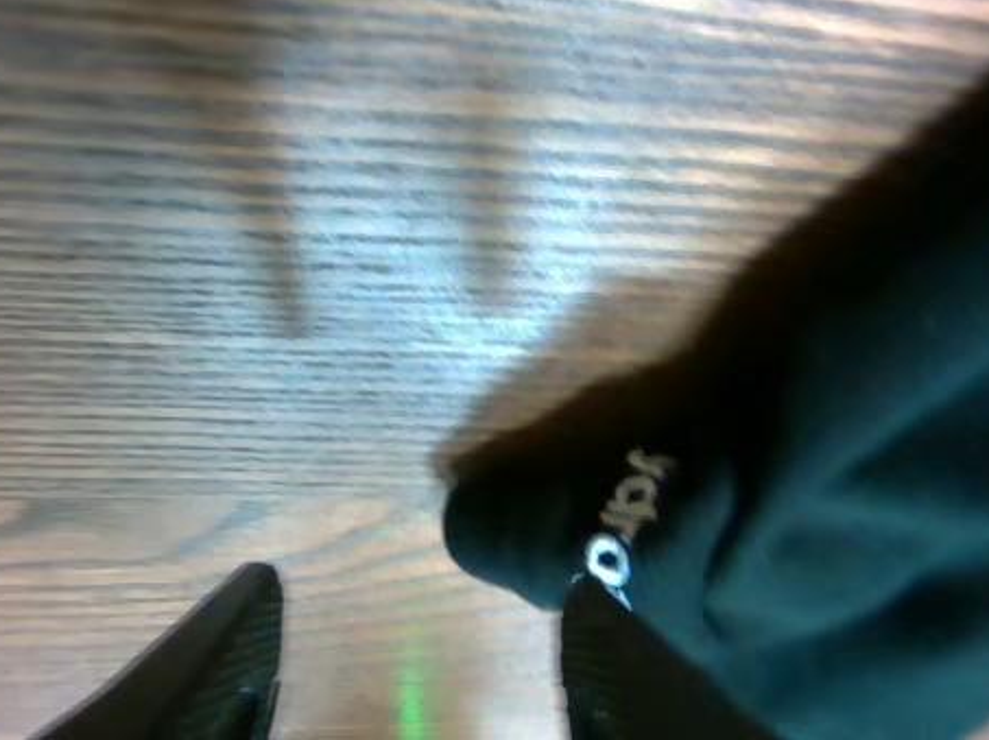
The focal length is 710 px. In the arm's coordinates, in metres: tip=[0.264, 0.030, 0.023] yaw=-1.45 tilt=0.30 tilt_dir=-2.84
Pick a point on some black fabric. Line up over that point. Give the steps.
Black fabric: at (876, 575)
Where the gripper would land: (411, 409)
Error right in the picture: about 0.084 m
Error up in the picture: about -0.027 m
Picture right, in the arm's axes = (cos(yaw), sin(yaw)) = (cos(-1.45), sin(-1.45)) = (0.121, -0.993)
Picture up, in the arm's axes = (-sin(yaw), cos(yaw)) = (0.993, 0.121)
Move = error right * picture right + error up * picture up = 0.084 * (0.121, -0.993) + (-0.027) * (0.993, 0.121) = (-0.017, -0.087) m
Goal = tip + move = (0.264, 0.030) + (-0.017, -0.087) = (0.247, -0.057) m
Length of the move = sqrt((-0.017)^2 + (-0.087)^2) = 0.089 m
Already lined up (within 0.02 m)? 0.089 >= 0.02, so no
